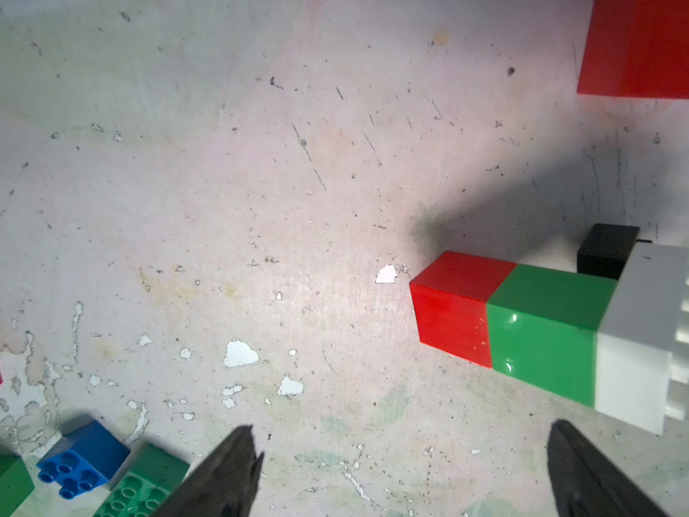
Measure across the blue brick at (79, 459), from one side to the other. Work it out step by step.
Actual size ≈ 3.8 cm
Edges: (60, 440), (104, 484)
Apparent size = √((104 - 60)² + (484 - 440)²) = 62 px
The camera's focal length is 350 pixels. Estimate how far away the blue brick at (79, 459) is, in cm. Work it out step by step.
Depth = focal length × actual size / apparent size = 350 × 3.8 / 62 = 21.5 cm
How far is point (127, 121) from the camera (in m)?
0.16
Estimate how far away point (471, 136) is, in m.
0.16
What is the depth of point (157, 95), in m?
0.16
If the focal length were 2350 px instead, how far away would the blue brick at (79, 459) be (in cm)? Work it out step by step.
Depth = focal length × actual size / apparent size = 2350 × 3.8 / 62 = 144.0 cm
